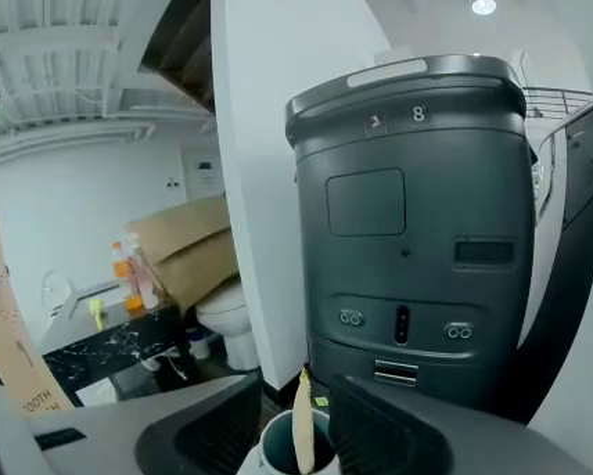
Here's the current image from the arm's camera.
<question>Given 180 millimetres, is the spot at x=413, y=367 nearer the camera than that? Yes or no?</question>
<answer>No</answer>
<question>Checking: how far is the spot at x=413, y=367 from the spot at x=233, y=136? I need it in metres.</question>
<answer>~0.792 metres</answer>
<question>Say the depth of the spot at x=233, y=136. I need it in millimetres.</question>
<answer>~609 millimetres</answer>
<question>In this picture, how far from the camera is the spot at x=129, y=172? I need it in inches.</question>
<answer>~100.7 inches</answer>
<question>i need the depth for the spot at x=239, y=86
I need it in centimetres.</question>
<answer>~60.6 centimetres</answer>
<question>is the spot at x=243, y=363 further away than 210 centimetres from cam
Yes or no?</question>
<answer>No</answer>
